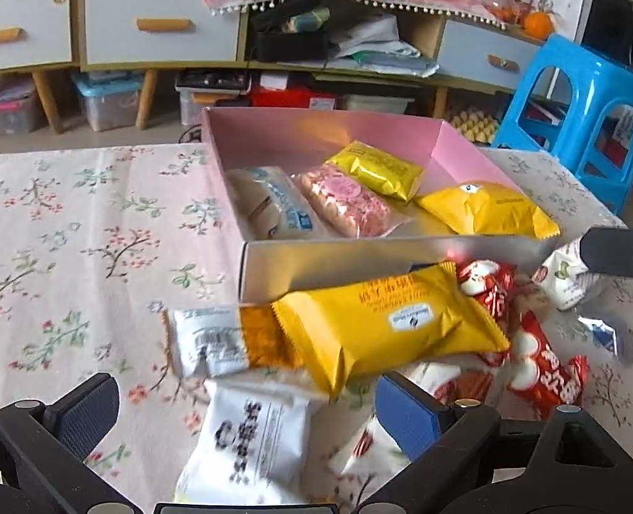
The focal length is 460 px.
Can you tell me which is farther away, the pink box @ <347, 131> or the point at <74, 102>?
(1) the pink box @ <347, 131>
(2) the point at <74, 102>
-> 2
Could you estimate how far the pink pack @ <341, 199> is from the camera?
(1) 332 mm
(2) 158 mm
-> 1
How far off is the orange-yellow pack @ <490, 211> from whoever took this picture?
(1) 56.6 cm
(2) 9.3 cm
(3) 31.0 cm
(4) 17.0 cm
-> 3
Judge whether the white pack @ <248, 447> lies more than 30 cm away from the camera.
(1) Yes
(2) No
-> 2
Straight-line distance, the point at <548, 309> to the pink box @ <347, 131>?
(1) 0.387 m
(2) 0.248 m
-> 2
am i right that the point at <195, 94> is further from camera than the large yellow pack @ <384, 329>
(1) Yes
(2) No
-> 1
